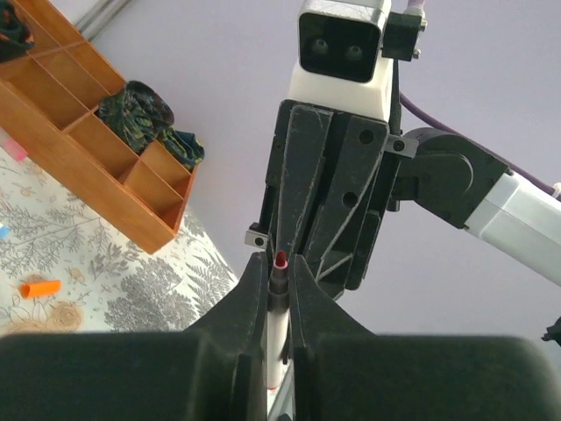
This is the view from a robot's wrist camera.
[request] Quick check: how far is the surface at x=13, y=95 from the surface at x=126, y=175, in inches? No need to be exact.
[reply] roughly 6 in
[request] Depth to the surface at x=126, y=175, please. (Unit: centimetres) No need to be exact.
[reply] roughly 49 cm
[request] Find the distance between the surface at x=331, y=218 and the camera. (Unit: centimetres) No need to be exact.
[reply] roughly 19 cm
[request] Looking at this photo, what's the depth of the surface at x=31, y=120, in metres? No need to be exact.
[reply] roughly 0.40 m
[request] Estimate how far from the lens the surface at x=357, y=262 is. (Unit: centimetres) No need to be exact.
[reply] roughly 22 cm
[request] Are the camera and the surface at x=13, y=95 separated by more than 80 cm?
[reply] no
